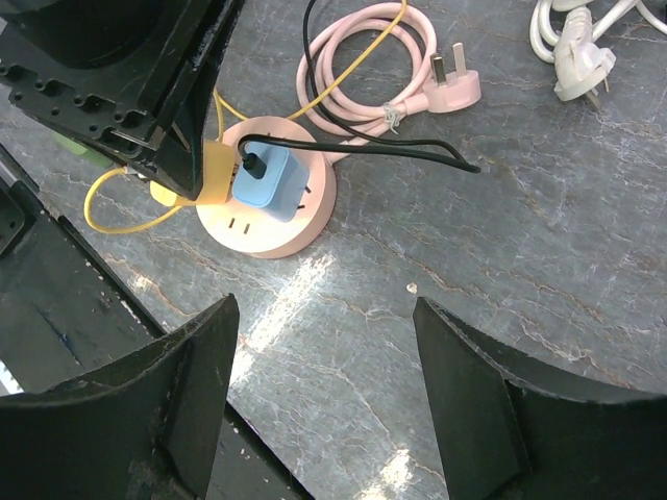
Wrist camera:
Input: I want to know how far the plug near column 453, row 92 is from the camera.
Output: 10.3 inches.
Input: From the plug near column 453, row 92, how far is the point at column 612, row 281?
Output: 6.0 inches.
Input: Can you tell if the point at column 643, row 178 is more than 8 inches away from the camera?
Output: Yes.
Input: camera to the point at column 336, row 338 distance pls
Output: 11.2 inches.
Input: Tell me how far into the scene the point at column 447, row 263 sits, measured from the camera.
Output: 10.8 inches.
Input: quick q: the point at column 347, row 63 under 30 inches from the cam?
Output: Yes.
